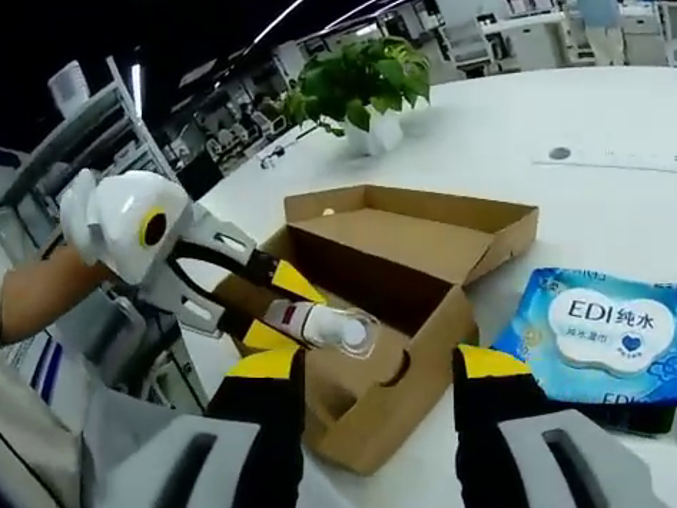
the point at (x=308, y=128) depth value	59.5 inches
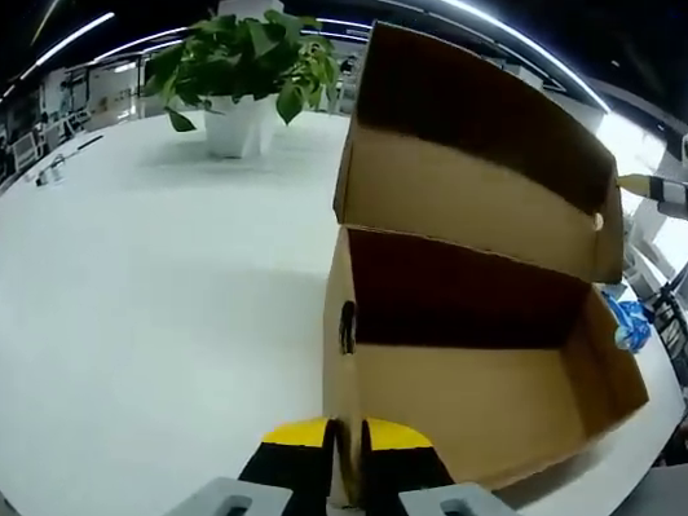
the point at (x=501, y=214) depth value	7.7 inches
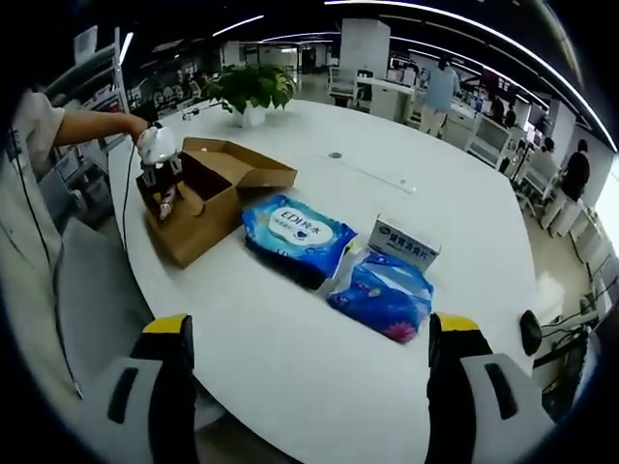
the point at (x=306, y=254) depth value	11.2 inches
